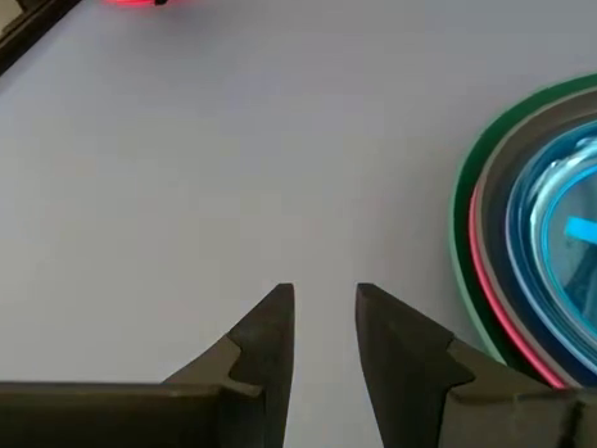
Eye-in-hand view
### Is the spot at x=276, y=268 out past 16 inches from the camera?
no

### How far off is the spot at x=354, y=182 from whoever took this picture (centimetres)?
The depth is 27.1 centimetres.

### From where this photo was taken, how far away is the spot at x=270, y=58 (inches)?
I'd say 14.4 inches.

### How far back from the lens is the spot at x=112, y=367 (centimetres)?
Close to 21.7 centimetres.

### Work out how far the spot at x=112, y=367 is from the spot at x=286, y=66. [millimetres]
About 267 millimetres.

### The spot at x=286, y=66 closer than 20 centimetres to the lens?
no

